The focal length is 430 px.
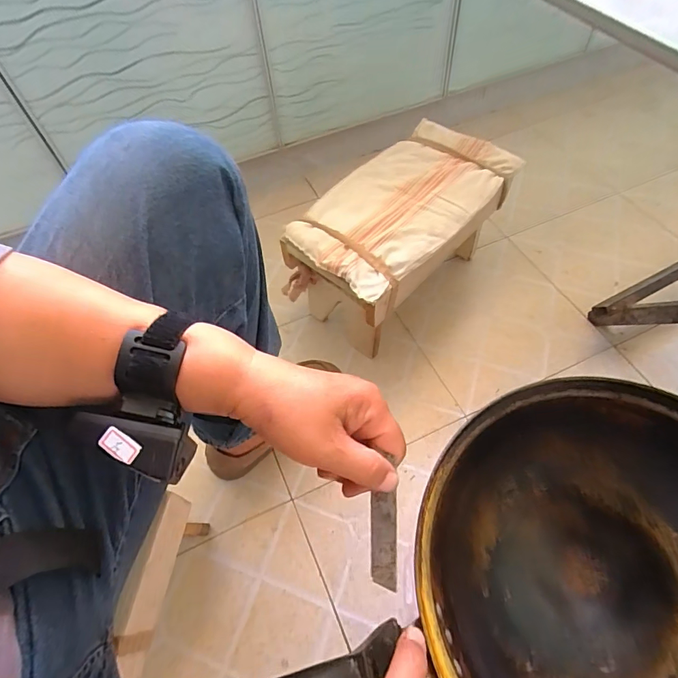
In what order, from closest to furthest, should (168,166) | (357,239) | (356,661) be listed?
1. (356,661)
2. (168,166)
3. (357,239)

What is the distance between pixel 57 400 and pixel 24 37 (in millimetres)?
704

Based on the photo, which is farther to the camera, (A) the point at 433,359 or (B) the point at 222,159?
(A) the point at 433,359

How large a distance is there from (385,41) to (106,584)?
3.445 ft

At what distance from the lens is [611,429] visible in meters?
0.423

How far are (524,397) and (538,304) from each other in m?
0.476

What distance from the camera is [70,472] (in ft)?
1.021

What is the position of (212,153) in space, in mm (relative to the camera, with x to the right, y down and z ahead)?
(-104, -152, 355)

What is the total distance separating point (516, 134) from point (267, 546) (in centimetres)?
112.7

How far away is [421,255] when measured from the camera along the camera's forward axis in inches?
23.88

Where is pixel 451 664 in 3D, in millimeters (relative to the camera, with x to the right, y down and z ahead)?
(81, 236, 314)

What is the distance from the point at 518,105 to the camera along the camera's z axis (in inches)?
45.03

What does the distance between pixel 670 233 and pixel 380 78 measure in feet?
2.260

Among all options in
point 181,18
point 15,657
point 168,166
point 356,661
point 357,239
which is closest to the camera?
point 15,657

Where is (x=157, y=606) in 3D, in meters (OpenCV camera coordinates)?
(-0.191, 0.282, 0.457)

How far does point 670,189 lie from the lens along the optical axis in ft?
3.117

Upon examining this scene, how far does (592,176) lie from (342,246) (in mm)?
762

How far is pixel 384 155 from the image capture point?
0.725 metres

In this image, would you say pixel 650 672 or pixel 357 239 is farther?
pixel 357 239

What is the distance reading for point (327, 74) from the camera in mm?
853

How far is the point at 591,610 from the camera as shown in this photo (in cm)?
38.9

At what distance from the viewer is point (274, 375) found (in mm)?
263

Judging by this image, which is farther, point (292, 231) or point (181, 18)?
point (181, 18)
